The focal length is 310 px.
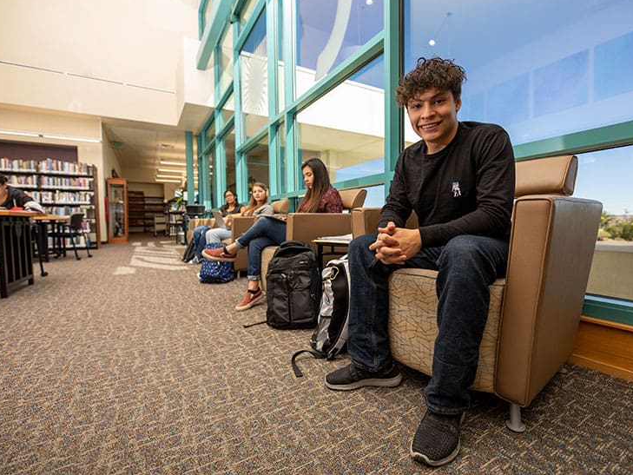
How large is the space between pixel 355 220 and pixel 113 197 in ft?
32.5

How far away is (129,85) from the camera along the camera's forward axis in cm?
816

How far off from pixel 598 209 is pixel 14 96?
33.4ft

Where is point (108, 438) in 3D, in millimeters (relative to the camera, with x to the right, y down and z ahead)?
(-617, 602, 985)

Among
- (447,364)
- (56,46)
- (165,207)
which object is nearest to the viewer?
(447,364)

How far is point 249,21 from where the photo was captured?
209 inches

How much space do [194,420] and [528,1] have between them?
2.46m

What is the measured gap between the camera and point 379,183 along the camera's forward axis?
8.48 ft

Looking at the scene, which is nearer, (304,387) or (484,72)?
(304,387)

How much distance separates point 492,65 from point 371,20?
129 centimetres

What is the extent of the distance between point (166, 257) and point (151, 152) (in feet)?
26.8

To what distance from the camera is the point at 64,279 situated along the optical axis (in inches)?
147

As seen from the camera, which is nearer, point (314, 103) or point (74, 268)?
point (314, 103)

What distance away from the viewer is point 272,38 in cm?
449

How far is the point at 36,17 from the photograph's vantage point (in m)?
7.55

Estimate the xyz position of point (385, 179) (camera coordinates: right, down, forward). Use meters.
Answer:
(0.56, -0.46, 2.41)

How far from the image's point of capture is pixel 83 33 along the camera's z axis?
7894mm

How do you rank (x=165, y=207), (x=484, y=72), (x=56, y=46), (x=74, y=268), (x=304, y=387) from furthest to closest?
1. (x=165, y=207)
2. (x=56, y=46)
3. (x=74, y=268)
4. (x=484, y=72)
5. (x=304, y=387)

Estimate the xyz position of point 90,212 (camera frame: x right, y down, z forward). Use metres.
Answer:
(-5.45, -0.62, 8.04)

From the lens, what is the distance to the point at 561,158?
1.15 m

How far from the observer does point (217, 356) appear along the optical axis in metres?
1.55

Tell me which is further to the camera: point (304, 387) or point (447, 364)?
point (304, 387)

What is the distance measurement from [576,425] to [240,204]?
5.68 meters
